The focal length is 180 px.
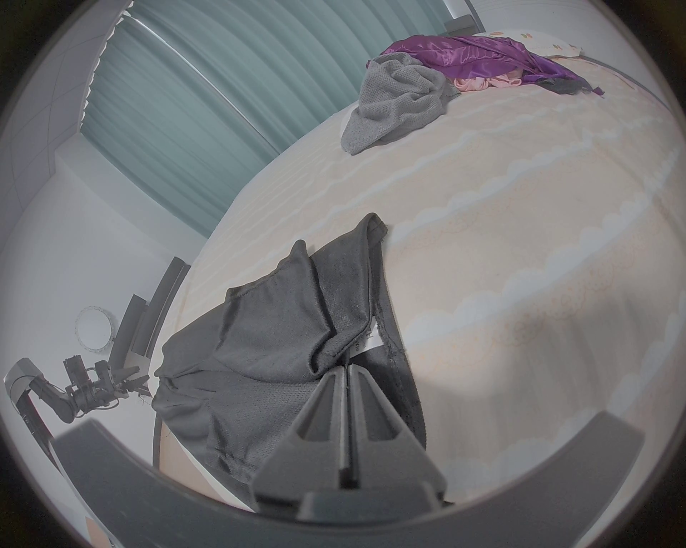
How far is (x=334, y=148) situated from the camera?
36.2cm

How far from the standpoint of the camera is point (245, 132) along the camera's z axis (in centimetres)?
118.5

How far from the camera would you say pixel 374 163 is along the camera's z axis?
0.222m

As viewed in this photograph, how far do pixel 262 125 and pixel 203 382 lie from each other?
1693 millimetres

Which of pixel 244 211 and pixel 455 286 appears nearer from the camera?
pixel 455 286

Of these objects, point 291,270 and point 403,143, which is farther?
point 403,143

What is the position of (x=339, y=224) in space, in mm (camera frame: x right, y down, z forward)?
(-4, -52, 192)

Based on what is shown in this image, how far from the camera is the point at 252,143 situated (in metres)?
1.267

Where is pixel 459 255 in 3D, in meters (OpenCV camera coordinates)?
(0.072, -0.011, 0.103)

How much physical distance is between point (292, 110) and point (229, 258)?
1385 millimetres

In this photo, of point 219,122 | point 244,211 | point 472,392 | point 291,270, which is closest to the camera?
point 472,392

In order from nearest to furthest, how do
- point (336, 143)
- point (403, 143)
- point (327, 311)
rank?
point (327, 311), point (403, 143), point (336, 143)

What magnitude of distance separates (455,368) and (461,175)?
14.9 cm

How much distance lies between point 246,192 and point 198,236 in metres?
1.950

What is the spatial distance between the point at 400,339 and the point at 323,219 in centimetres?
16.6

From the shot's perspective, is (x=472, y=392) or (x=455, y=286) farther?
(x=455, y=286)

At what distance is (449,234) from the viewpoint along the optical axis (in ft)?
0.374

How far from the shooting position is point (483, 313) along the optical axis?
8.1cm

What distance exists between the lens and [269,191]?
1.577 feet

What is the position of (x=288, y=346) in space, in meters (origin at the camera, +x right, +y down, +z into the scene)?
(-0.043, 0.057, 0.135)

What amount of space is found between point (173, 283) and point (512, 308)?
2.570m

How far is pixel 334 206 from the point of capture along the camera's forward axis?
0.218 metres

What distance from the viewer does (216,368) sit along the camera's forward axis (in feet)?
0.614
